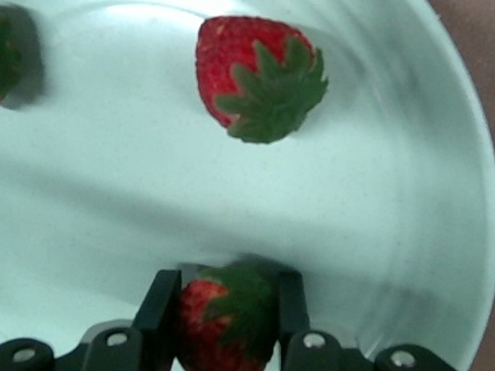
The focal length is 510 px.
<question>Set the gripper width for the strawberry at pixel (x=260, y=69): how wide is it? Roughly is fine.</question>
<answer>roughly 0.03 metres</answer>
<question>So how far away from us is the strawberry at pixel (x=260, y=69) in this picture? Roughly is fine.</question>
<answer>roughly 0.11 metres</answer>
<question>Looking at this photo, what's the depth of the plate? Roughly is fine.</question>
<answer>roughly 0.17 metres</answer>
